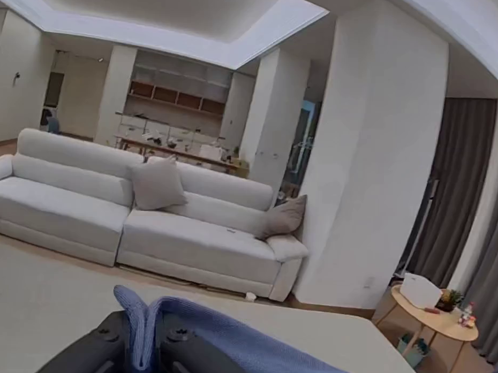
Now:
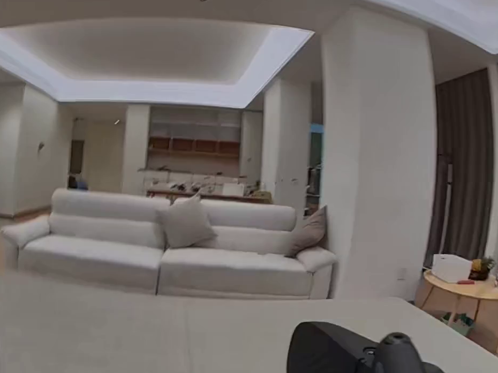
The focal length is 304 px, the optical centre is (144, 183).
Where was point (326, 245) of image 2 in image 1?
[300, 236]
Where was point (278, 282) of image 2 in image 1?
[244, 265]
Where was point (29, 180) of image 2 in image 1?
[0, 110]
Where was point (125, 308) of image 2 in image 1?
[76, 295]
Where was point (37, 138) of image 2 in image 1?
[14, 67]
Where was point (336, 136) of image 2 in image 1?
[332, 125]
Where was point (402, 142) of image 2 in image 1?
[400, 150]
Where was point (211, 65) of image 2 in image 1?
[210, 19]
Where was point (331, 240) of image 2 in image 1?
[306, 232]
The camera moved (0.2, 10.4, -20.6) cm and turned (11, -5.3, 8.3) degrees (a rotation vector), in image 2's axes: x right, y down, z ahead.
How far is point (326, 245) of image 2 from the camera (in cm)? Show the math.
Same point in image 1: (300, 236)
Lens distortion: too large to triangulate
Depth by eye ≈ 215.6 cm
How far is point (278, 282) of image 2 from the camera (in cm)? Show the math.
Same point in image 1: (244, 265)
Lens distortion: too large to triangulate
Depth by eye ≈ 201.0 cm
